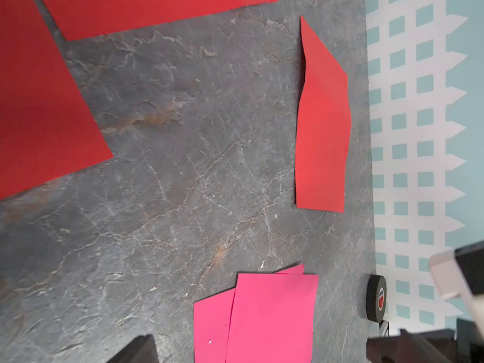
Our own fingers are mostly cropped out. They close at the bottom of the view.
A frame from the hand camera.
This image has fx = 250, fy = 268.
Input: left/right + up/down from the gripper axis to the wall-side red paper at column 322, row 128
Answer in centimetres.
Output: The sideways and vertical offset from the gripper's axis to the wall-side red paper at column 322, row 128 is 6.6 cm to the right and 2.9 cm up.
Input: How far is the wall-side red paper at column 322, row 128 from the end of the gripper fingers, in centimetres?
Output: About 28.8 cm from the wall-side red paper at column 322, row 128.
